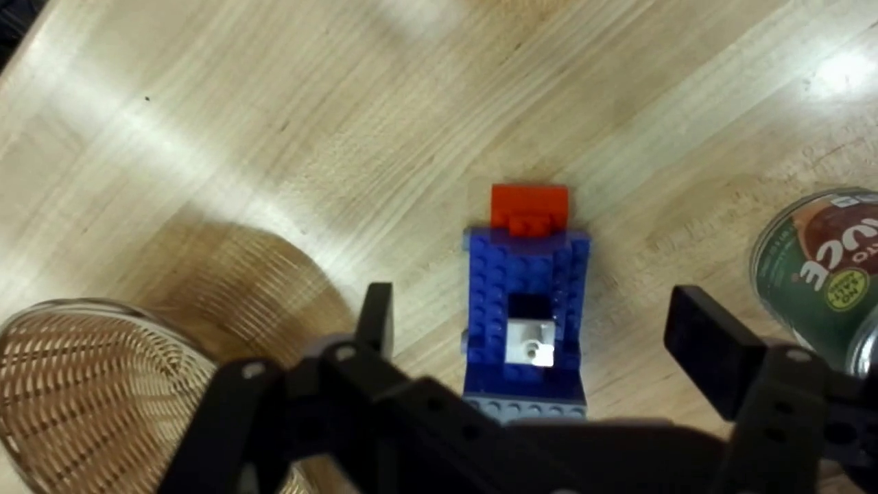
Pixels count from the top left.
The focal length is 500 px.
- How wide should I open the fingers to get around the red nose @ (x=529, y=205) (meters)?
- 0.032 meters
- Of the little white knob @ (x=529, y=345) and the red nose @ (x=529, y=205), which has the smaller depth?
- the little white knob
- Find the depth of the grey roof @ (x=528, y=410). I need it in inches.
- 7.6 inches
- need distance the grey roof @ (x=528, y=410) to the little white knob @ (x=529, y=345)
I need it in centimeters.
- 3.6 centimeters
